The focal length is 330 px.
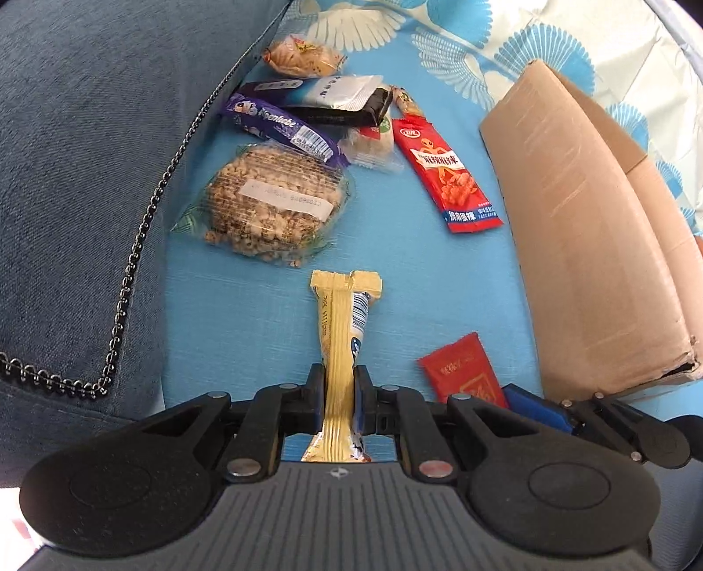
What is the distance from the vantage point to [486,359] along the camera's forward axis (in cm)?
19.8

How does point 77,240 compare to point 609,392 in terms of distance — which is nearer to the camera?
point 77,240

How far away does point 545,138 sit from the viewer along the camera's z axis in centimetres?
23.9

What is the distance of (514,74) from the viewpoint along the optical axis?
0.430 meters

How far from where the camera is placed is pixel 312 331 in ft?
0.607

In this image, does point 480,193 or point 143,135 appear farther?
point 480,193

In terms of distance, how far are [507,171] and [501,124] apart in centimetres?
6.7

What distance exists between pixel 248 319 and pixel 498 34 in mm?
585

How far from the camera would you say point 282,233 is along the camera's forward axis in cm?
17.3

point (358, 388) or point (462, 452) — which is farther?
point (358, 388)

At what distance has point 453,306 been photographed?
22.0 cm

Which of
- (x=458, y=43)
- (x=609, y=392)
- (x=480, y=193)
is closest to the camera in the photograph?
(x=609, y=392)

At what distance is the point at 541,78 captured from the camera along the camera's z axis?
0.235 meters

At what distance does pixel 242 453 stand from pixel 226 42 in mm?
247

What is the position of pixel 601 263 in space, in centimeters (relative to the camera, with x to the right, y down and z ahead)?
(18.6, -2.1, 17.9)

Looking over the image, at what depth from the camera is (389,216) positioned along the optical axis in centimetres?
23.8

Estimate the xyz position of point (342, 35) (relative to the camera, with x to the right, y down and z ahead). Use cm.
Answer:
(0.1, -33.6, 32.9)

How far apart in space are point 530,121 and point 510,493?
13.46 inches

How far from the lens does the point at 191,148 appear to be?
184 mm

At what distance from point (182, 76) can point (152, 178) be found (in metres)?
0.059

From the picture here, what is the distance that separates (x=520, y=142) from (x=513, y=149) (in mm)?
13

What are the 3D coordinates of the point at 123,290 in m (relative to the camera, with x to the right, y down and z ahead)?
(-0.093, -0.001, 0.118)

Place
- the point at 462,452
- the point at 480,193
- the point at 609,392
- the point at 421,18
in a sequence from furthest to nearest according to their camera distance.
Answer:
the point at 421,18 > the point at 480,193 > the point at 609,392 > the point at 462,452
